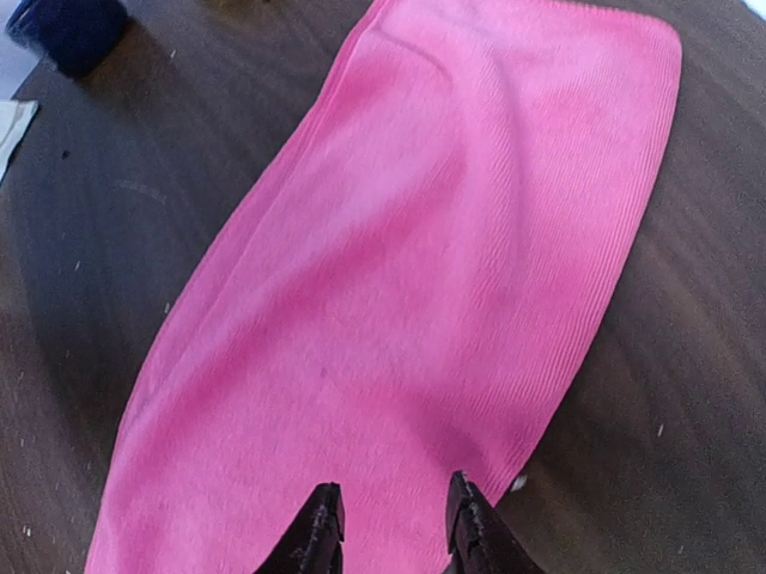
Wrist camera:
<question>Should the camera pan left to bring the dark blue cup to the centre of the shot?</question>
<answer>yes</answer>
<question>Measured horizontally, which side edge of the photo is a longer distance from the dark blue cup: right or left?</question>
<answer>right</answer>
